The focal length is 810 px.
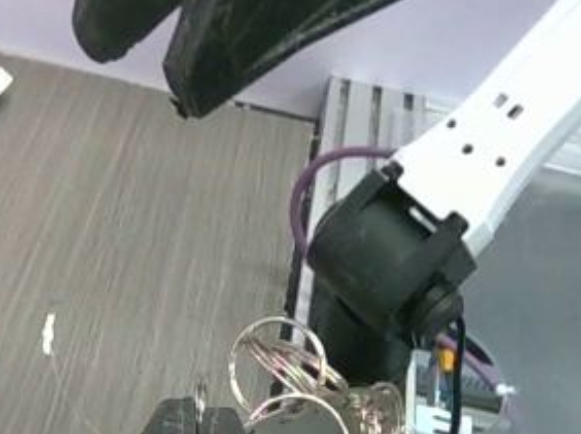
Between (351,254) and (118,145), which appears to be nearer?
(351,254)

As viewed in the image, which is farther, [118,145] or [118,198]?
[118,145]

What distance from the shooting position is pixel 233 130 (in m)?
0.702

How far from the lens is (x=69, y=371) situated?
50.0 cm

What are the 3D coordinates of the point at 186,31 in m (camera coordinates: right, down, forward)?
(-0.019, -0.033, 0.151)

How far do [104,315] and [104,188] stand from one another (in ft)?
0.406

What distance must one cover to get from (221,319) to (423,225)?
0.175m

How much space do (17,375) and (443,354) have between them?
292mm

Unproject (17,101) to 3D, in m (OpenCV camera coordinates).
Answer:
(-0.228, -0.096, 0.671)

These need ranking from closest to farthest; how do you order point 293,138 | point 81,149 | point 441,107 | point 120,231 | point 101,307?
1. point 101,307
2. point 120,231
3. point 81,149
4. point 293,138
5. point 441,107

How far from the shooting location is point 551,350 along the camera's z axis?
0.597m

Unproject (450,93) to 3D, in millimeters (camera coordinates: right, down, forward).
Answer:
(142, -109, 774)

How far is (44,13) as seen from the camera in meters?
0.749

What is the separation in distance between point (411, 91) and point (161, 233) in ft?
0.981

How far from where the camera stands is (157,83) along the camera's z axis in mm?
727

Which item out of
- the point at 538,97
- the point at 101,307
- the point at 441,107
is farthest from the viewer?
the point at 441,107

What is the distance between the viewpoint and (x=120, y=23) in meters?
0.171

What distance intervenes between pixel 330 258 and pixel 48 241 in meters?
0.229

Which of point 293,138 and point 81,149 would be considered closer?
point 81,149

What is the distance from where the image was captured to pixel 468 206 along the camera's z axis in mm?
437

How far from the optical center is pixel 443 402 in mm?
546

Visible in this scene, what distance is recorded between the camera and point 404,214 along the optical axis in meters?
0.447

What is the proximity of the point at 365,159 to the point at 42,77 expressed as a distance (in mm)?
286
